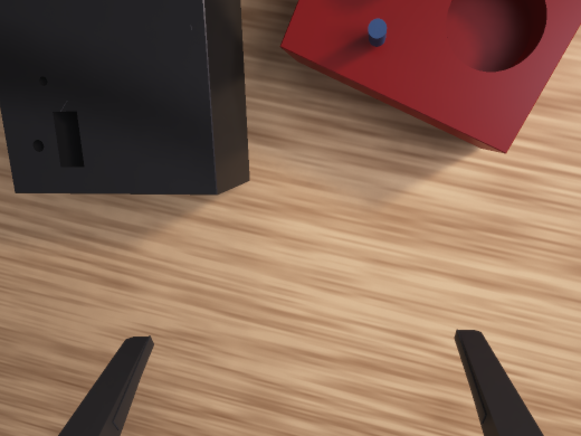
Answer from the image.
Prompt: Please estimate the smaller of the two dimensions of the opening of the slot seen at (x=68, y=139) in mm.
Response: 15 mm

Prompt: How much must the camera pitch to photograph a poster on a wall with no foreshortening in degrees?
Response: 72 deg

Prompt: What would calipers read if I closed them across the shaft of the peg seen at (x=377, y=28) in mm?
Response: 8 mm

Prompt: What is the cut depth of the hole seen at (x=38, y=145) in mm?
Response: 5 mm

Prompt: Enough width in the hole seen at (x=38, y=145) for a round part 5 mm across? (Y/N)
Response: Y

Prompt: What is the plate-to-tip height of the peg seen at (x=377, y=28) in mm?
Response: 19 mm

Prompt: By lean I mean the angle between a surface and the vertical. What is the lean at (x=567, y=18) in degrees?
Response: 90 deg

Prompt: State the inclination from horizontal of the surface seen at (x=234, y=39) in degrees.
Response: 90 deg

